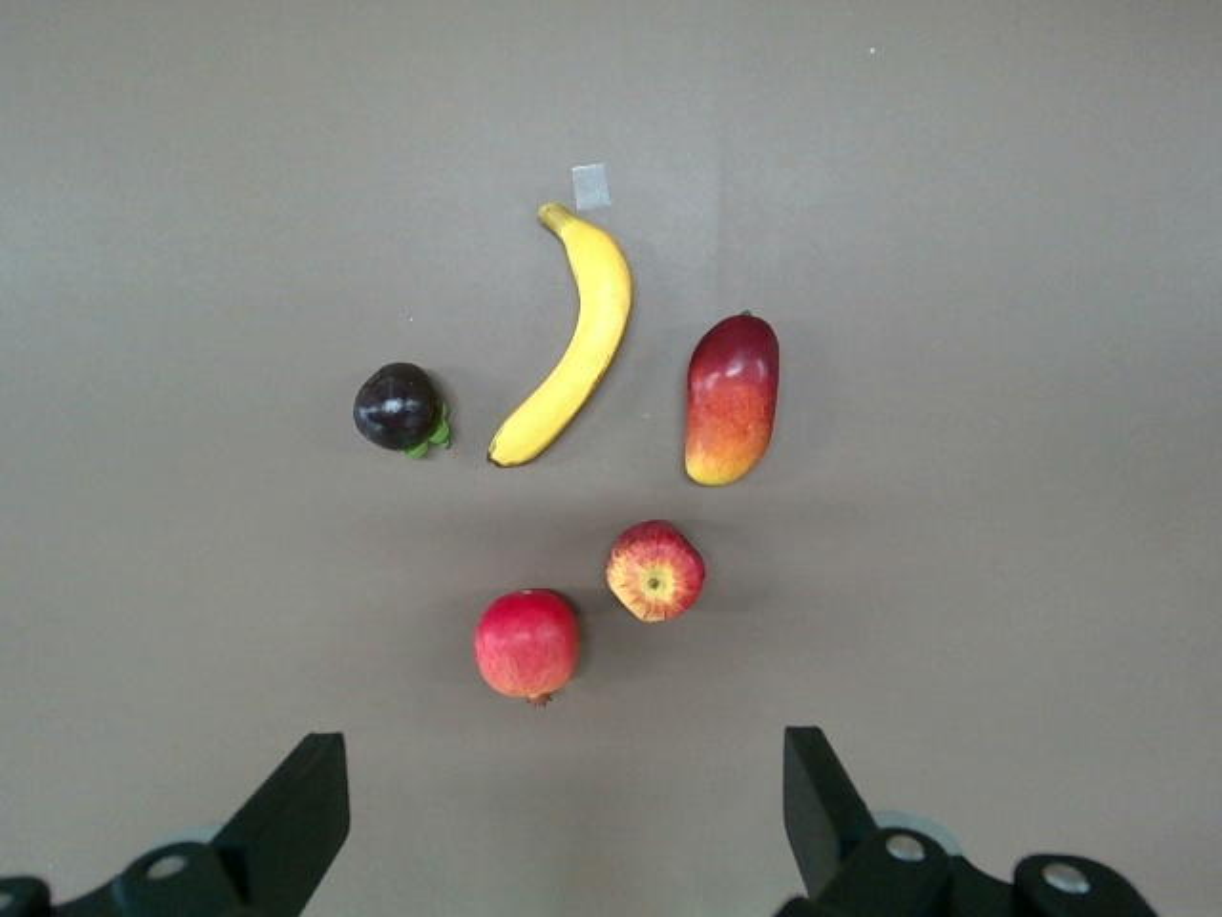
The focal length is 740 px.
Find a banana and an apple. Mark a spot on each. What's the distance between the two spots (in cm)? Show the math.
Banana: pixel (541, 419), depth ≈ 52.3 cm
Apple: pixel (655, 568), depth ≈ 50.5 cm
Offset in the image plane ≈ 13.0 cm
Depth offset = 52.3 - 50.5 = 1.8 cm
Total distance = √(offset in the image plane² + depth offset²) = √(13.0² + 1.8²) = 13.1 cm
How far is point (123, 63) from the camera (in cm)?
51.8
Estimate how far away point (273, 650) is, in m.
0.596
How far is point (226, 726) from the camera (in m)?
0.610
